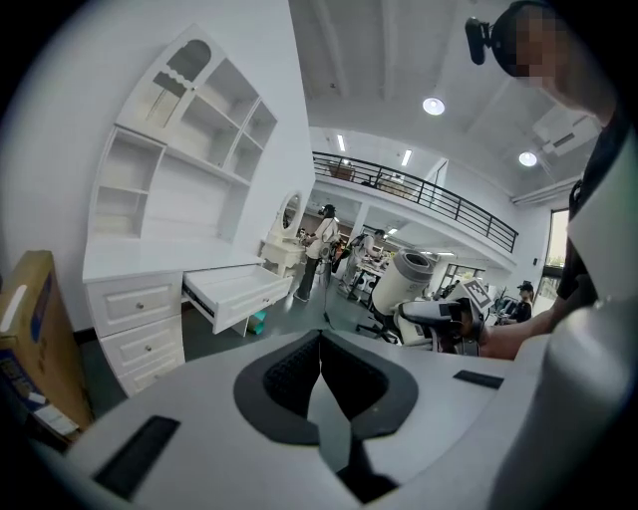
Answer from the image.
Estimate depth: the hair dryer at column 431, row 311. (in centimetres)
Roughly 18.2 cm
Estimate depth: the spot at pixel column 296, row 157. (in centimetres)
Roughly 185.9 cm
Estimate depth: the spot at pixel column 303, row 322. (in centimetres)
Roughly 179.2 cm
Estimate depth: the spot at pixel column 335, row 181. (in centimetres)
Roughly 422.2 cm
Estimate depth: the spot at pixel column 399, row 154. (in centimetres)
Roughly 467.2 cm
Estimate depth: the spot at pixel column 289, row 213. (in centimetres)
Roughly 235.9 cm
